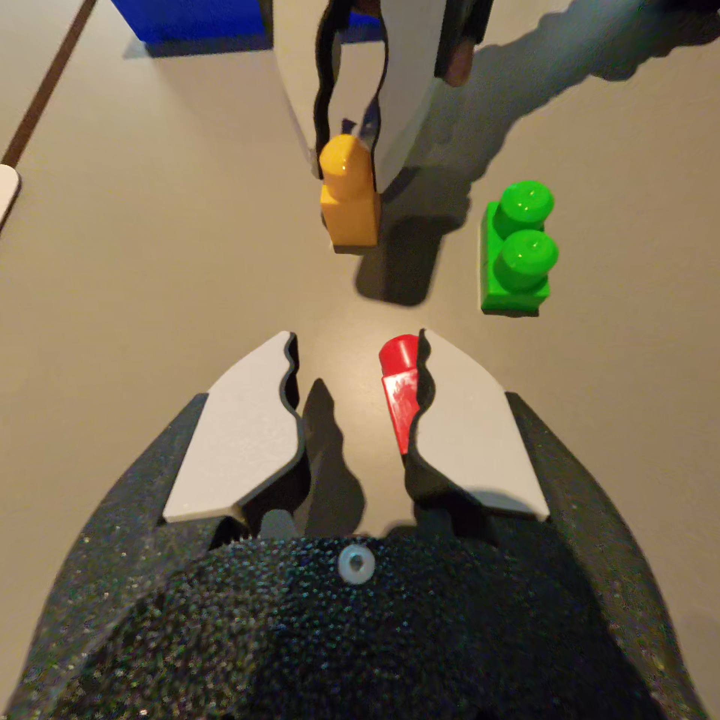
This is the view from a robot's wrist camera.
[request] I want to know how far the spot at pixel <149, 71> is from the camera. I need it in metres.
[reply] I'd say 0.292 metres.
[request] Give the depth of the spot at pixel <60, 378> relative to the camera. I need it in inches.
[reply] That's 8.0 inches.
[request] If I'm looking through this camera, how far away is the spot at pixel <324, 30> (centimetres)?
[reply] About 13.2 centimetres from the camera.
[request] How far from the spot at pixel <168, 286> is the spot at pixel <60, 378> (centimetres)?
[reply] Around 9.2 centimetres.
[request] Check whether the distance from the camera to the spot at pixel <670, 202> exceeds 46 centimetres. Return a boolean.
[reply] false
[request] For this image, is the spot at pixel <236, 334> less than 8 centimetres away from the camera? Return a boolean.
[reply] false
